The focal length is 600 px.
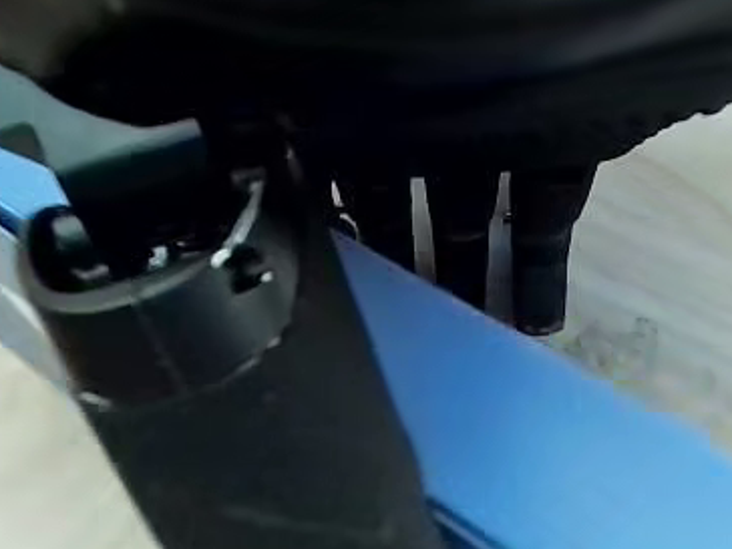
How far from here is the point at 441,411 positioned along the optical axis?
8.8 cm

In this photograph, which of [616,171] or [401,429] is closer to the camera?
[401,429]

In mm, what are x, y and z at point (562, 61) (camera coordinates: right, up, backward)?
(16, 17, -51)

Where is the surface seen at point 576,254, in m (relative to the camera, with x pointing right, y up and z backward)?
(0.056, 0.005, -0.159)

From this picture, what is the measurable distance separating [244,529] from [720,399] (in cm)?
14.7

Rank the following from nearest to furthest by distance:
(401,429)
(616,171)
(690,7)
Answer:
(690,7), (401,429), (616,171)

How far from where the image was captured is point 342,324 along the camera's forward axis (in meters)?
0.060

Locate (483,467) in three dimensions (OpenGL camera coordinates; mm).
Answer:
(17, -27, -82)

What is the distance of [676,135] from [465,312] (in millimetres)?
73

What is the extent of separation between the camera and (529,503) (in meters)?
0.079

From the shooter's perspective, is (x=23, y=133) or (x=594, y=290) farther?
(x=594, y=290)

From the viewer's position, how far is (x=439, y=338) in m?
0.095

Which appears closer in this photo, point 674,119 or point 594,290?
point 674,119

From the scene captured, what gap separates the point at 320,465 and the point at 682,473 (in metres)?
0.054

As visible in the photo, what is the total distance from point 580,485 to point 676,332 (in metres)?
0.093

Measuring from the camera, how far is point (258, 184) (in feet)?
0.192

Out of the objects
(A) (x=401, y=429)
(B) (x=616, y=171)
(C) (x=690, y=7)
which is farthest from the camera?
(B) (x=616, y=171)

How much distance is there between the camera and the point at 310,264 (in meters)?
0.058

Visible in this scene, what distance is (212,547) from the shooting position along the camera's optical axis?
6.1cm

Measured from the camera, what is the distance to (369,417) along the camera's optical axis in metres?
0.062

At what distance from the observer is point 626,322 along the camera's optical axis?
0.531 feet

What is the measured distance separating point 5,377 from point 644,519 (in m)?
0.303

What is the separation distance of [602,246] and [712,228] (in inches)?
1.00
